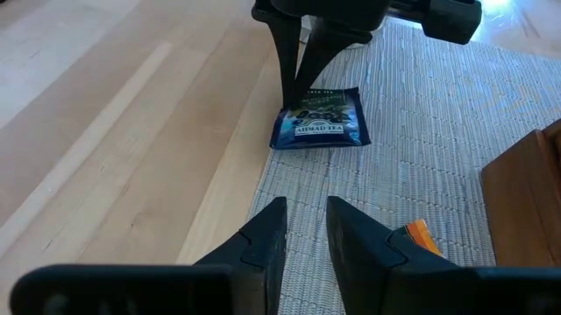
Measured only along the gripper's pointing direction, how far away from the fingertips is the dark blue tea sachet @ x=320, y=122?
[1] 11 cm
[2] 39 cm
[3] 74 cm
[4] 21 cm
[1]
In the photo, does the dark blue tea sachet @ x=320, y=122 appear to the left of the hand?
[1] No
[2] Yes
[1]
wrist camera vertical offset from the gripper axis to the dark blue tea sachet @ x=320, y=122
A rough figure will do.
up by 1 cm
